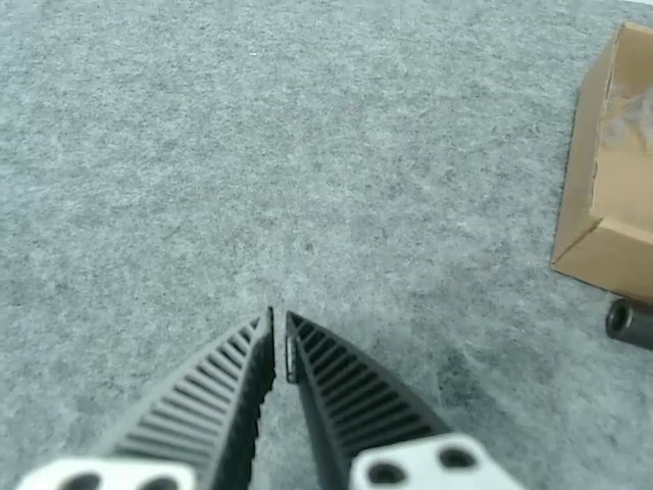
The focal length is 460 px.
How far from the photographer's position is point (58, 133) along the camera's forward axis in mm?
243

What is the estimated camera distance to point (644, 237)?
0.181 m

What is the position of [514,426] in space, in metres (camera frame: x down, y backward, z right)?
(0.068, -0.178, 0.073)

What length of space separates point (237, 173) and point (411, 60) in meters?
0.129

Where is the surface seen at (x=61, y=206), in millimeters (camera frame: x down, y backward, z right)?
(-20, -220, -126)

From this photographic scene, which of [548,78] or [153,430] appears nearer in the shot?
[153,430]

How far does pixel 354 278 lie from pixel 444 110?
118mm

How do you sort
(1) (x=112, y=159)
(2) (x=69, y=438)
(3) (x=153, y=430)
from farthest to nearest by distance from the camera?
(1) (x=112, y=159) → (2) (x=69, y=438) → (3) (x=153, y=430)

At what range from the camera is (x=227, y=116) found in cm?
24.6

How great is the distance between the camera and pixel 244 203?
0.711ft

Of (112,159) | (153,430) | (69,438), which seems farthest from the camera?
(112,159)

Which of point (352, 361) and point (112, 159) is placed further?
point (112, 159)

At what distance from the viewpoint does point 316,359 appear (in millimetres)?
109

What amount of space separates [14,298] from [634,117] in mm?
315

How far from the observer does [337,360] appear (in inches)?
4.18

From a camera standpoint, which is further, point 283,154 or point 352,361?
point 283,154

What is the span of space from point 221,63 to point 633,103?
22.9 centimetres

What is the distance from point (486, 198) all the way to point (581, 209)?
42 mm

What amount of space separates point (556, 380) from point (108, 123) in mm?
248

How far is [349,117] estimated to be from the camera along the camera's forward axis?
0.812 feet

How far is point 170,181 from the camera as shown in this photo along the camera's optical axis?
22.4 centimetres

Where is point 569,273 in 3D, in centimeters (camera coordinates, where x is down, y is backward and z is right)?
(1.1, -20.9, 11.0)

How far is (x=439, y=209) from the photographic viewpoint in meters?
0.223
